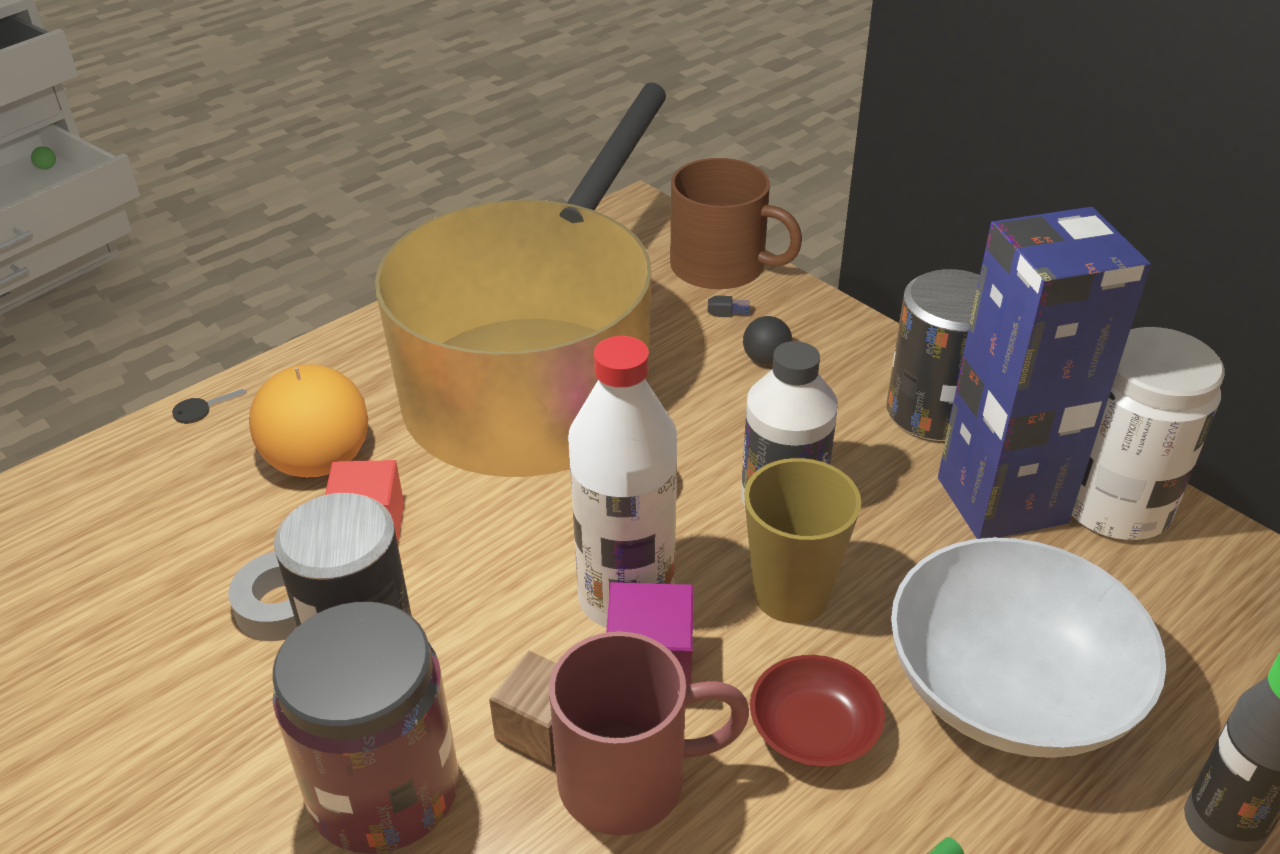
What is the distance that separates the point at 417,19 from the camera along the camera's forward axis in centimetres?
318.6

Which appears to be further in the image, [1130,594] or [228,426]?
[228,426]

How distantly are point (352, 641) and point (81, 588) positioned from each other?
0.956ft

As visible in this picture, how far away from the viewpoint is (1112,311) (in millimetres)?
727

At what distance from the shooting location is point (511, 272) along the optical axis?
1002mm

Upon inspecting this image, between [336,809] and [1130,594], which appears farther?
[1130,594]

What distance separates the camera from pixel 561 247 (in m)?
0.983

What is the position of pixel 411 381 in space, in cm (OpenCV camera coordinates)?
(-16.3, -3.2, 87.0)

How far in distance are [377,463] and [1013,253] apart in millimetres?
436

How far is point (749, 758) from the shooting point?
0.710 meters

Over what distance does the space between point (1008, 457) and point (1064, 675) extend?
140 mm

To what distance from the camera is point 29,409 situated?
6.563 ft

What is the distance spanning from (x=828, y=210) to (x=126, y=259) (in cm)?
136.9

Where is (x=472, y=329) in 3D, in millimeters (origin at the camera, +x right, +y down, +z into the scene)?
(-140, -81, 1022)

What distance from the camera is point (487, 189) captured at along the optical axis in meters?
2.526

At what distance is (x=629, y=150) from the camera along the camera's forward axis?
101.0cm

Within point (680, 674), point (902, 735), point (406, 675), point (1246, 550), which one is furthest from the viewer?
point (1246, 550)
